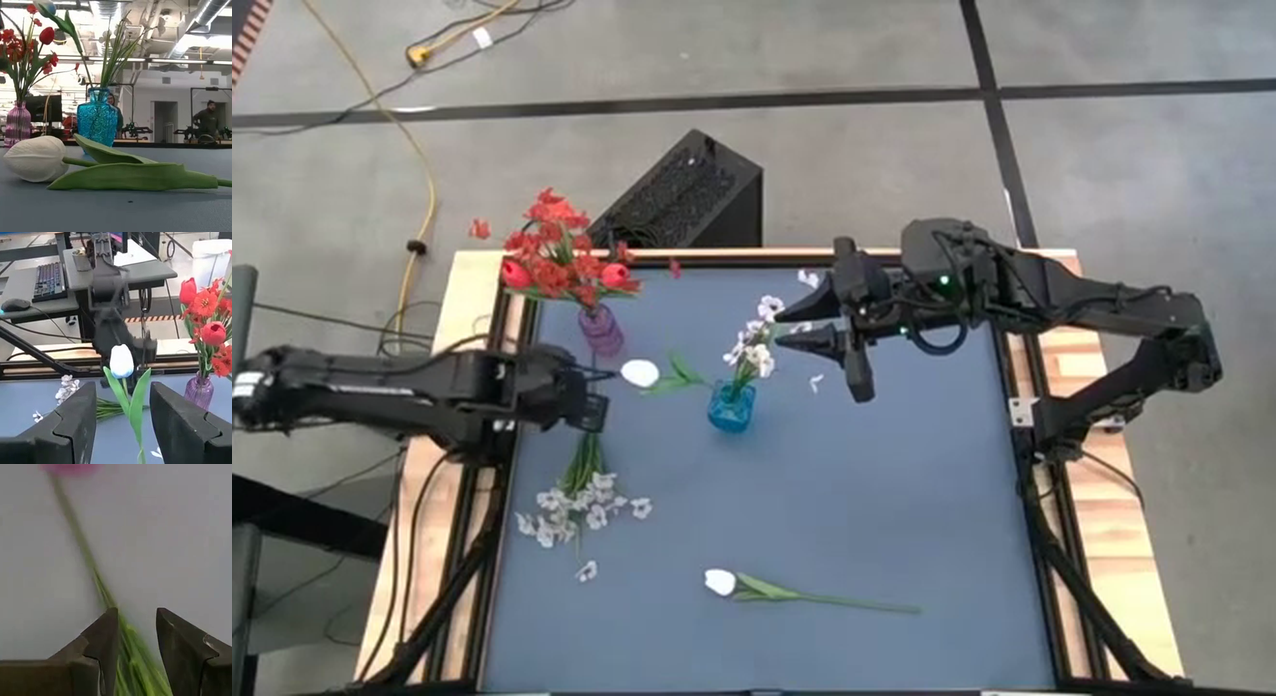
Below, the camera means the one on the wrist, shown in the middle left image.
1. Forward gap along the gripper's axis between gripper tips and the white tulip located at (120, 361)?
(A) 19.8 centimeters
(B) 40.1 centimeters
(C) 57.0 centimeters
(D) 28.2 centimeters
(D) 28.2 centimeters
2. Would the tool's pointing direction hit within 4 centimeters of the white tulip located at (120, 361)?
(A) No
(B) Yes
(A) No
